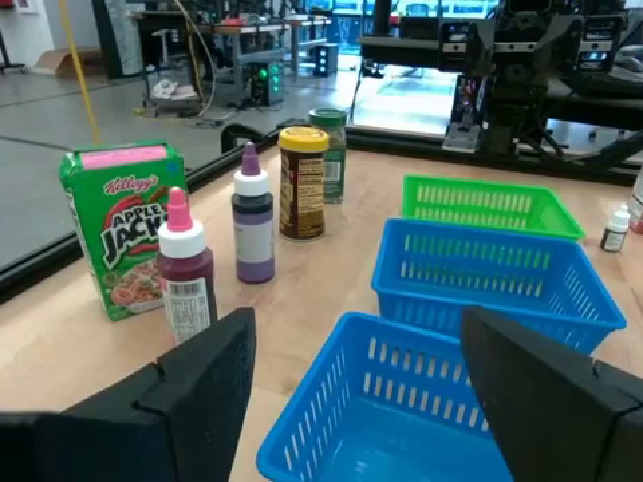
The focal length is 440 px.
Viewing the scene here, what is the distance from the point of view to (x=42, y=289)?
1.196 ft

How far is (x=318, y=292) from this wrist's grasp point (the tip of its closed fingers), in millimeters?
266

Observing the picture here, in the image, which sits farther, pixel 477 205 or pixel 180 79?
pixel 180 79

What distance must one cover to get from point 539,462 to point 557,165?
0.663m

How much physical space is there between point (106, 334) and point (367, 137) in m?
0.552

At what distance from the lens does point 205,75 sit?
4.715m

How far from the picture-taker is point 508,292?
376 mm

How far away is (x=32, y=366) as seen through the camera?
0.944ft

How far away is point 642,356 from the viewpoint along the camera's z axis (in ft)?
1.029

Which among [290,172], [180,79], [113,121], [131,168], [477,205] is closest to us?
[131,168]

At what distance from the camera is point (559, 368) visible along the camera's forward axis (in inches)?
2.80

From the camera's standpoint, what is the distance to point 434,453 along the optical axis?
0.794ft

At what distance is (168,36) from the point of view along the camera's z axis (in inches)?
181.21

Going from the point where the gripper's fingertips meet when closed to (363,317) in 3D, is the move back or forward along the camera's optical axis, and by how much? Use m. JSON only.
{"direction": "forward", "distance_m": 0.145}

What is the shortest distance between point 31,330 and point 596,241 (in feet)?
1.778

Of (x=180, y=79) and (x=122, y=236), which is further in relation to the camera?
(x=180, y=79)

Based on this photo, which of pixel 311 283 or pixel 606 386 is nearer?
pixel 606 386

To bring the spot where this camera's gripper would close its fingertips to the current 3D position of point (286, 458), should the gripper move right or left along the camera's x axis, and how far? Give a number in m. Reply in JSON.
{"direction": "left", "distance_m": 0.024}

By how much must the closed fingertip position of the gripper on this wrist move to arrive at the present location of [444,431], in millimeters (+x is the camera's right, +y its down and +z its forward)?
(64, 93, 145)

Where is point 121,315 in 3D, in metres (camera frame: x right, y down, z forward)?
(-0.155, 0.057, 0.331)

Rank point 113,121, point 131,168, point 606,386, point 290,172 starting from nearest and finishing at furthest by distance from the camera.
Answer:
point 606,386 < point 131,168 < point 290,172 < point 113,121

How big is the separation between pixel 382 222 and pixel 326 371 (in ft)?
0.948

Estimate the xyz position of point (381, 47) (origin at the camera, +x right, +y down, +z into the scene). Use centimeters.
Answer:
(15.6, -50.9, 114.6)

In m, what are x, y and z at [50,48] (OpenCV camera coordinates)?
(-3.504, -2.481, 5.523)

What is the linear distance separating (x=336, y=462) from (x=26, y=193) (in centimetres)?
298.7

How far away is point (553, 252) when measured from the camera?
0.349 meters

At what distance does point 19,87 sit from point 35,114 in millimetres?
1322
